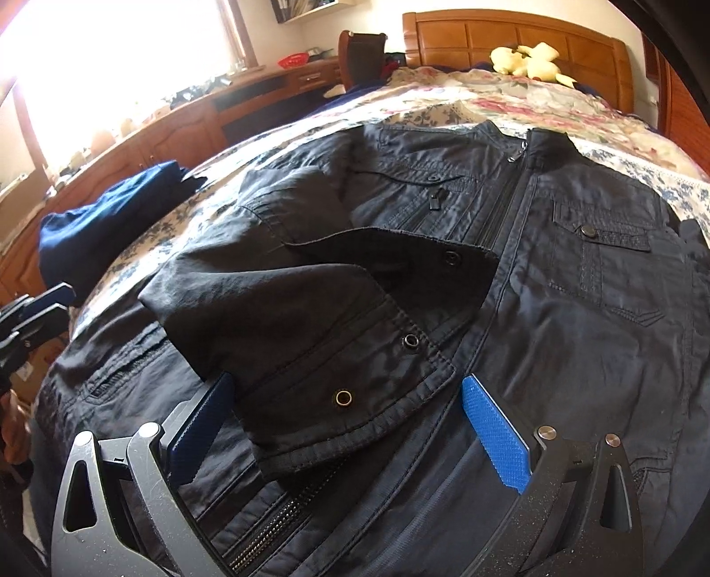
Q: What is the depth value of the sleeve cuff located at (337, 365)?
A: 10.6 cm
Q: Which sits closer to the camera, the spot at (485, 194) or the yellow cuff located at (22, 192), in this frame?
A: I don't see any yellow cuff in this image.
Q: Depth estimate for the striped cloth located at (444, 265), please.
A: I don't see a striped cloth.
